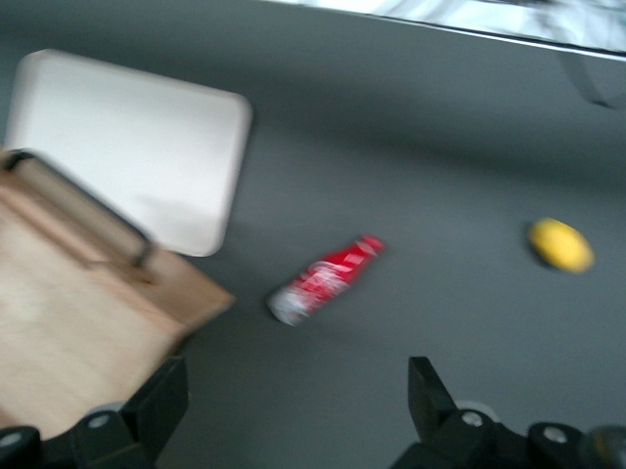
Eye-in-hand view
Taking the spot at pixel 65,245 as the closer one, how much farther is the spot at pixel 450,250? 11.2 inches.
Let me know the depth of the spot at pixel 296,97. 23.3 inches.
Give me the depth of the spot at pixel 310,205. 23.8 inches.
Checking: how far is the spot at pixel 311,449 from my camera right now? 24.9 inches.
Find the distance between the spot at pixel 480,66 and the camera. 22.5 inches.
